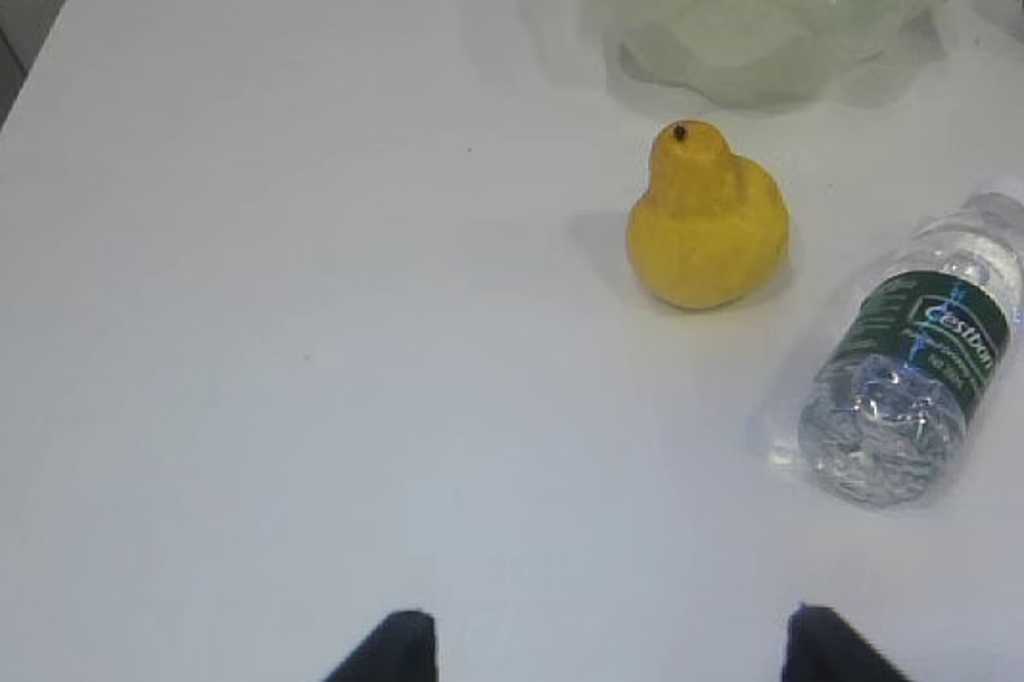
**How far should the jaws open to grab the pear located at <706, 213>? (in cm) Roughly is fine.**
7

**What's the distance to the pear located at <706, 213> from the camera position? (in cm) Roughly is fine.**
41

